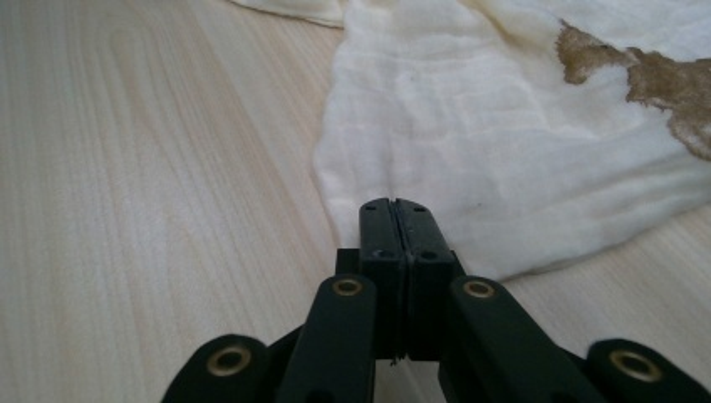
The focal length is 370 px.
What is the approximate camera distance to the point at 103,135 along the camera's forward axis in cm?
14.1

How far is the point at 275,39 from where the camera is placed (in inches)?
6.25

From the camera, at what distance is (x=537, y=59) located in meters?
0.149

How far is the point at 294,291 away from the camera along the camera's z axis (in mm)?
110

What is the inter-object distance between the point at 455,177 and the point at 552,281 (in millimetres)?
42

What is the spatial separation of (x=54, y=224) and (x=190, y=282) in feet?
0.187

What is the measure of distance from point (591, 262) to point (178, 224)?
0.132 metres

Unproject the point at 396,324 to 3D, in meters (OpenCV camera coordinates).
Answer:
(0.009, 0.025, 0.075)

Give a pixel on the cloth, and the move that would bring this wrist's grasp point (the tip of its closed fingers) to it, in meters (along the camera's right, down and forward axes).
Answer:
[502,143], offset (0.038, -0.025, 0.004)

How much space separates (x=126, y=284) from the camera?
4.50 inches

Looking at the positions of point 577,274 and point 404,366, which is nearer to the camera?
point 404,366

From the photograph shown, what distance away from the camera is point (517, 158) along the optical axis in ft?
0.362

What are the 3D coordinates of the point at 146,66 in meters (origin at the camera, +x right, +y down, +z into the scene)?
(-0.090, -0.058, 0.156)

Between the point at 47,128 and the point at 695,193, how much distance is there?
0.235 m

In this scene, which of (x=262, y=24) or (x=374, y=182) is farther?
(x=262, y=24)

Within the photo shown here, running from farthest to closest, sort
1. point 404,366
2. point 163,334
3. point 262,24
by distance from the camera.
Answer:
1. point 262,24
2. point 163,334
3. point 404,366

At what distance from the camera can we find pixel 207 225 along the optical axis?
121 millimetres

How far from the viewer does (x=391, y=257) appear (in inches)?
2.90
